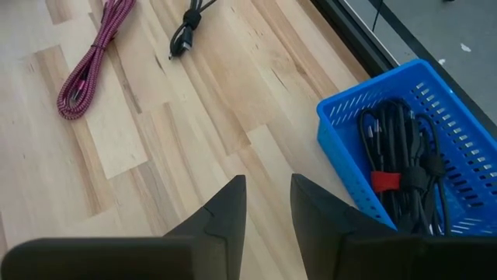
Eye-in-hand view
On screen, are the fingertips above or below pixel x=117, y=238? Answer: above
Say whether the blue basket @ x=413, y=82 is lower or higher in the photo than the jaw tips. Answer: higher
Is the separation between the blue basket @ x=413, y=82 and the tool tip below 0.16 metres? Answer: nope
